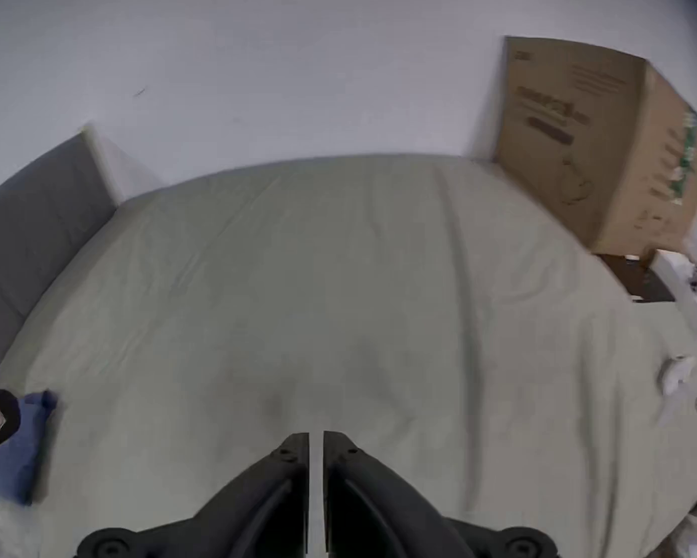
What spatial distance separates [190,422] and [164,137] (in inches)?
39.65

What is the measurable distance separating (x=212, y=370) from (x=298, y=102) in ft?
2.85

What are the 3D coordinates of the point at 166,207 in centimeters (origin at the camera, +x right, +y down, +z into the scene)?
(-55.5, -24.1, 75.3)

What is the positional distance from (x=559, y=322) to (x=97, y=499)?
2.309 feet

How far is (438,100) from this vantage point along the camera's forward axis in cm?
85.1

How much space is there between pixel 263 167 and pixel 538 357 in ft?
3.09

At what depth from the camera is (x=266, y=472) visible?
6.6cm

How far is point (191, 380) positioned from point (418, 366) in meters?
0.29

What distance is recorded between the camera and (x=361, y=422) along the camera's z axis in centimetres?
28.1

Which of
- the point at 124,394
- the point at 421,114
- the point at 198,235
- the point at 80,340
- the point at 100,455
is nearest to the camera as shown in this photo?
the point at 100,455

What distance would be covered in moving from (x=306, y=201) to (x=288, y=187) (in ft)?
0.38

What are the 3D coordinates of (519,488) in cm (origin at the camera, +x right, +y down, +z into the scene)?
(19.1, 20.9, 21.2)

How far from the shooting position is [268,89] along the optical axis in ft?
2.58

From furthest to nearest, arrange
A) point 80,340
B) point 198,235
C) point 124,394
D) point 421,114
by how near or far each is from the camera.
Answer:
point 421,114
point 198,235
point 80,340
point 124,394

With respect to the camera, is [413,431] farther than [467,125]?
No

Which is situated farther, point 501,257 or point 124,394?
point 501,257

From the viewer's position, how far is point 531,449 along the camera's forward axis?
243 mm

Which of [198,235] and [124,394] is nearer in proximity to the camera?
[124,394]

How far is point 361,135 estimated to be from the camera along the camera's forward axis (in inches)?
36.48

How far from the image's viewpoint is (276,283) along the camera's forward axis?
452 millimetres

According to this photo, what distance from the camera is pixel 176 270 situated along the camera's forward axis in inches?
19.56

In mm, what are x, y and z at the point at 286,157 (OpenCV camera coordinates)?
(-210, -439, 949)

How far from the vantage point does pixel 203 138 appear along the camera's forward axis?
85.6 centimetres
